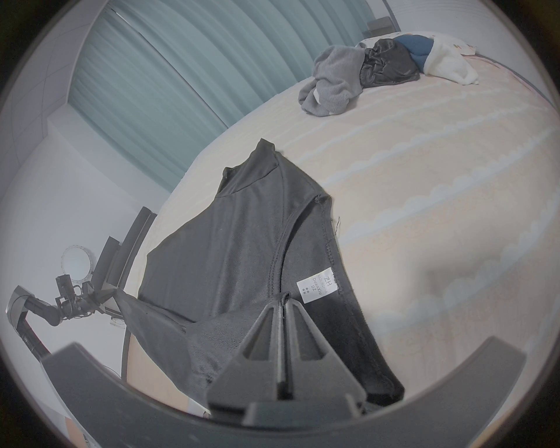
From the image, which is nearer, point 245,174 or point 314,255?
point 314,255

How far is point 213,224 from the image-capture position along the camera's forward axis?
0.271 metres

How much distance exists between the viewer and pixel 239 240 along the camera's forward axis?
0.641 ft

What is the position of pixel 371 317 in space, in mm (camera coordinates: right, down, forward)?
(65, 66, 87)

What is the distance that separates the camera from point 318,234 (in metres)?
0.142

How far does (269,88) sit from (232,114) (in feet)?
1.406

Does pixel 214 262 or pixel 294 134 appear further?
pixel 294 134

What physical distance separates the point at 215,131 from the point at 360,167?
1696 millimetres

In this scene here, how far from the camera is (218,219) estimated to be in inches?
10.49

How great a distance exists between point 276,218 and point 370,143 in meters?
0.160

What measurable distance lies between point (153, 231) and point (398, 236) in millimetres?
969

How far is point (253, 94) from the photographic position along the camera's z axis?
3.503 ft

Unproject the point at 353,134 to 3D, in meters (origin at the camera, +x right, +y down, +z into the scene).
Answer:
(0.112, -0.137, 0.195)

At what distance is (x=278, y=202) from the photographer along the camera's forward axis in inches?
7.80

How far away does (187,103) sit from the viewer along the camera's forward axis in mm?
1104

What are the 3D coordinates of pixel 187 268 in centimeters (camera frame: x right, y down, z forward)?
(-16.8, 8.0, 24.3)

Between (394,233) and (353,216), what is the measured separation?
0.041m

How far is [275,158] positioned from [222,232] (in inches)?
6.16

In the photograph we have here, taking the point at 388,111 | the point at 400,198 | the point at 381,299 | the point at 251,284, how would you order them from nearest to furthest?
the point at 381,299 < the point at 400,198 < the point at 251,284 < the point at 388,111

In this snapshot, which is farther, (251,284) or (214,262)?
(214,262)

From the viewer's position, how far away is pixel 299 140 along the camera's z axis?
0.268 m

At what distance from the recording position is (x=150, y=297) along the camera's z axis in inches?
10.85

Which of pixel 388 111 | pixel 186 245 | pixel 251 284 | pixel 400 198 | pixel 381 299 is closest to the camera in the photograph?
pixel 381 299
